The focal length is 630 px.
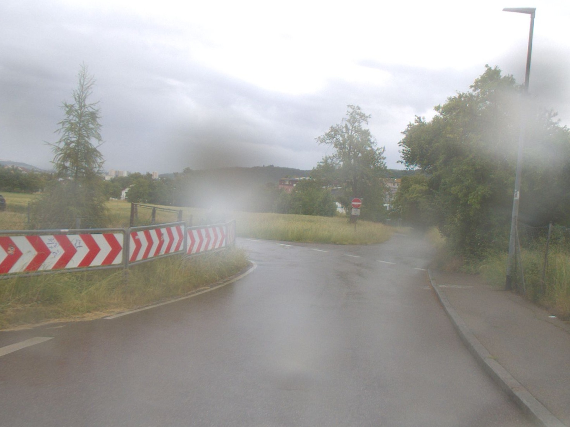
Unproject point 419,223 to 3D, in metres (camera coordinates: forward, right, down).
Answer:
(67.89, 14.67, 1.03)

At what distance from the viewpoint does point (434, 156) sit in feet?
81.8

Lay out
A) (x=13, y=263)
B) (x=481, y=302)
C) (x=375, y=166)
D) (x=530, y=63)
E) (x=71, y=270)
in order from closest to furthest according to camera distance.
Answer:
(x=13, y=263)
(x=71, y=270)
(x=481, y=302)
(x=530, y=63)
(x=375, y=166)

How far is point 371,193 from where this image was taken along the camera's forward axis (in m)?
58.3

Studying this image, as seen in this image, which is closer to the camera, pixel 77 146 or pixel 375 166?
pixel 77 146

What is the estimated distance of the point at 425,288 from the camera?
15.3 metres

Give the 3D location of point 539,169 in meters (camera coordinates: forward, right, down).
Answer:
(17.57, 7.22, -1.20)

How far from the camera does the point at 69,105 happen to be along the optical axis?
22978 mm

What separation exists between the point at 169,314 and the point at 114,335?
2.57m

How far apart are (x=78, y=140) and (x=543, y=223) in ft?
53.5

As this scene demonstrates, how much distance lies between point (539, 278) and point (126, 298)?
7.82 m

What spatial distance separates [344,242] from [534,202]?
1578 cm

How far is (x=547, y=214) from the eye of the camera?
21.0 meters

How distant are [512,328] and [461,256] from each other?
13168 mm

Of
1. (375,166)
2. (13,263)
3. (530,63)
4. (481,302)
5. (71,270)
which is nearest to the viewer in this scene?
(13,263)

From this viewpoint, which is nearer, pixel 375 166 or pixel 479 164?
pixel 479 164

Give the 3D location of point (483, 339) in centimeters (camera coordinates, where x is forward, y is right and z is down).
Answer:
(781, 250, 151)

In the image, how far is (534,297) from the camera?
40.0 feet

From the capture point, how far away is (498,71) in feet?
66.8

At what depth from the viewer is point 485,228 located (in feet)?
66.6

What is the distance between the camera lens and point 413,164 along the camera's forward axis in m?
28.1

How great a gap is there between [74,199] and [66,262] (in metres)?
13.6

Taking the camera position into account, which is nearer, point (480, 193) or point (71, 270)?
point (71, 270)
